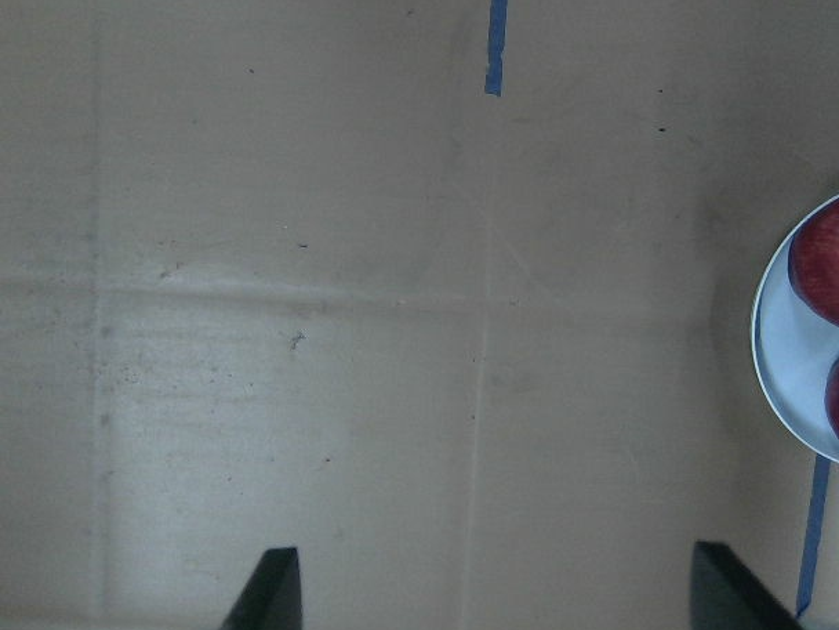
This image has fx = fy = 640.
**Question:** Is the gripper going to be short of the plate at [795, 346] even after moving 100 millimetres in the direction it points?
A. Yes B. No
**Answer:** A

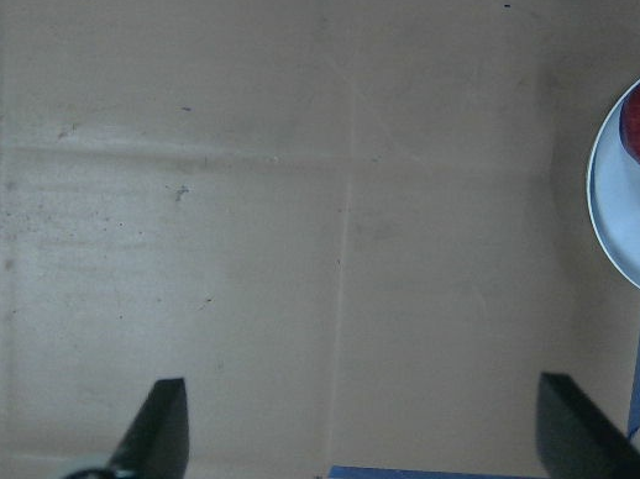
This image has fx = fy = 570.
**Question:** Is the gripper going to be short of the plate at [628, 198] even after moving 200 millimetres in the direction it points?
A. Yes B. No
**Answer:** A

